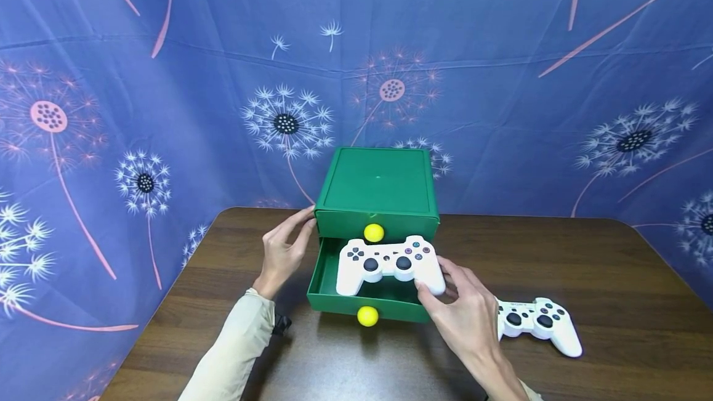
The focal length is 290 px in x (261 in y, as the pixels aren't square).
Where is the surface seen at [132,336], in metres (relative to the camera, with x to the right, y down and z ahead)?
(-0.392, 0.264, 0.473)

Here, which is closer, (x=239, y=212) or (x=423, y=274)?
(x=423, y=274)

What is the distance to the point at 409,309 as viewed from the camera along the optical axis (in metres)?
0.435

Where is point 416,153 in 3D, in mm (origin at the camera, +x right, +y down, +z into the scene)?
(115, -101, 558)

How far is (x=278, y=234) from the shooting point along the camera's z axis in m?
0.412

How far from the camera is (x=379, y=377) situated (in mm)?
448

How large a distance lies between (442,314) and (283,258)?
233mm

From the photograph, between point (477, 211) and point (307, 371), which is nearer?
point (307, 371)

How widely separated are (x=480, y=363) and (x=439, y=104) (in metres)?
0.429

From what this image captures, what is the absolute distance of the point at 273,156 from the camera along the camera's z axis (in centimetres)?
61.7

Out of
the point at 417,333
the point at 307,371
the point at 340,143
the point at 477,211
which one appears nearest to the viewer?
the point at 307,371

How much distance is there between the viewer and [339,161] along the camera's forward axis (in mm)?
534

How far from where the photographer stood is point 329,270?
51.8 cm

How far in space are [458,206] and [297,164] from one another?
0.405 meters

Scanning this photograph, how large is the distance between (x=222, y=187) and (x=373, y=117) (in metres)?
0.432

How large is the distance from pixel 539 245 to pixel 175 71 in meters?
0.828

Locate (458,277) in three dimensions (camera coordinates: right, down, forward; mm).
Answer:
(126, 107, 364)

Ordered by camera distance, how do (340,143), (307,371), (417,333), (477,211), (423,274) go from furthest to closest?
(477,211)
(340,143)
(417,333)
(307,371)
(423,274)

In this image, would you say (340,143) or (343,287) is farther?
(340,143)

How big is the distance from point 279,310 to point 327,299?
16.1cm

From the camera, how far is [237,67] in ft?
1.551

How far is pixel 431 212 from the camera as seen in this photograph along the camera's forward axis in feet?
1.395

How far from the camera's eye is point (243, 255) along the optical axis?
0.634 meters
